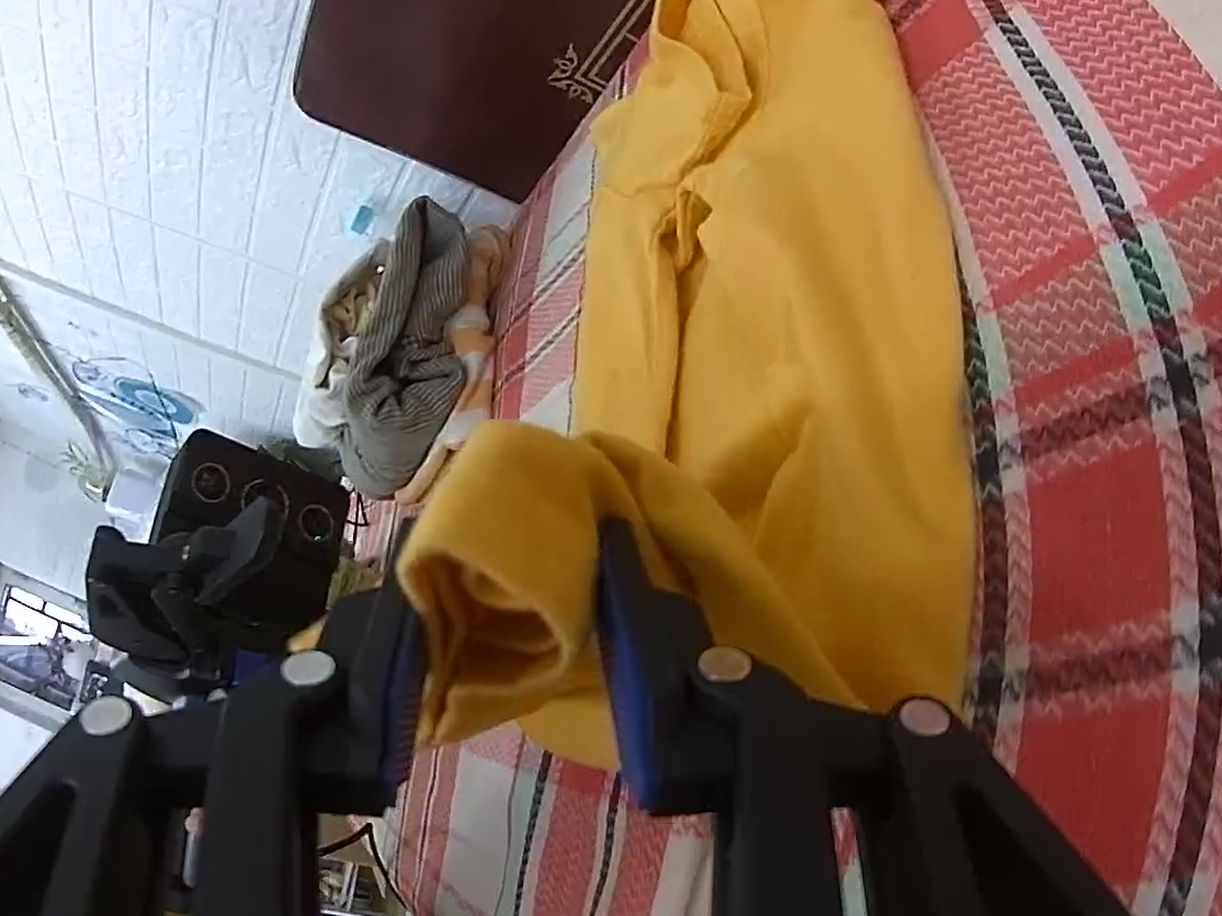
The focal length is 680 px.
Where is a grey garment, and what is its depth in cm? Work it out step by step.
Location: (407, 377)
Endpoints: (360, 334), (464, 369)
Span in pixels = sqrt((464 - 360)**2 + (369 - 334)**2) = 110 px
Real span ~ 8.1 cm
Depth = focal length * real span / span in pixels = 680 * 8.1 / 110 = 50.1 cm
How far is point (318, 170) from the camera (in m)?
0.666
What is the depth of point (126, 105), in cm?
61.5
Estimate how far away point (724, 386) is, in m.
0.220
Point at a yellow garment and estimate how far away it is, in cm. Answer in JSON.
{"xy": [779, 411], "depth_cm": 18.0}
